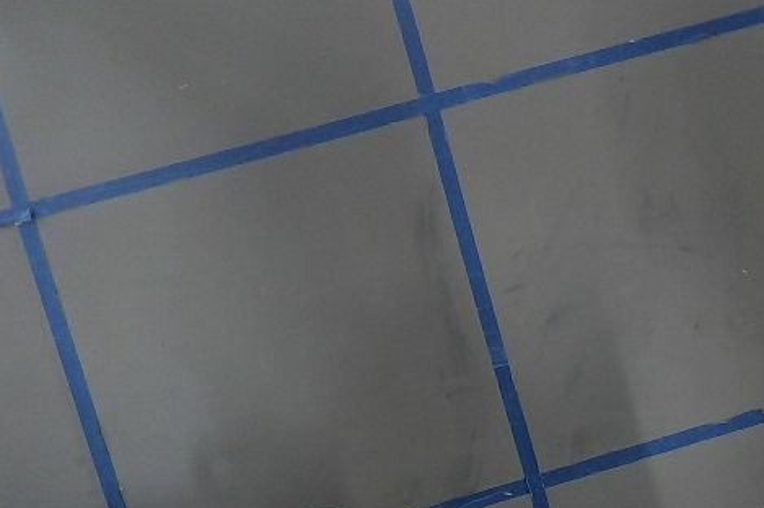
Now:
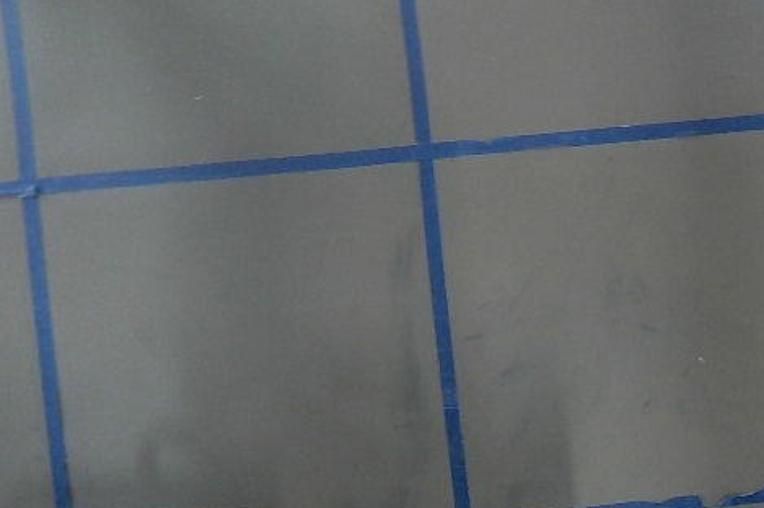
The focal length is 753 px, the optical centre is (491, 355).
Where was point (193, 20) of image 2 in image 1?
[156, 2]
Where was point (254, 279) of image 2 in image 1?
[276, 268]
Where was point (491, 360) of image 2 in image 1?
[533, 310]
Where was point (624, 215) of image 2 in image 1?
[644, 136]
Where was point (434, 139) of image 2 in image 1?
[437, 88]
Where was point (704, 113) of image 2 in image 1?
[710, 14]
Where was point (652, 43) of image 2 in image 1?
out of view
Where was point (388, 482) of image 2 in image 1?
[451, 451]
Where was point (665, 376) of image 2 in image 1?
[711, 295]
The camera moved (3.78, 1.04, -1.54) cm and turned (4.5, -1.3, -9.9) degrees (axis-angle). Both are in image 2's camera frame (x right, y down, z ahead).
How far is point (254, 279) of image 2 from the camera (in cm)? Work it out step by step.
In image 1: (276, 268)
Lens distortion: small
Corrected for the turn = (276, 268) rotated by (-4.5, 1.3, 9.9) degrees = (309, 294)
Shift in x = 309 - 254 = 55 px
Pixels from centre = 309 - 491 = -182 px
Depth = (focal length · move right - pixels from centre · move ahead) / shift = (753 · 3.78 - (-182) · (-1.54)) / 55 = (2846.34 - 280.28) / 55 = 2566.06 / 55 = 46.7 cm
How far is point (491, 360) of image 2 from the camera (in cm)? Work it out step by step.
In image 1: (533, 310)
Lens distortion: small
Corrected for the turn = (533, 310) rotated by (-4.5, 1.3, 9.9) degrees = (552, 378)
Shift in x = 552 - 491 = 61 px
Pixels from centre = 552 - 491 = 61 px
Depth = (focal length · move right - pixels from centre · move ahead) / shift = (753 · 3.78 - 61 · (-1.54)) / 61 = (2846.34 - (-93.94)) / 61 = 2940.28 / 61 = 48.2 cm
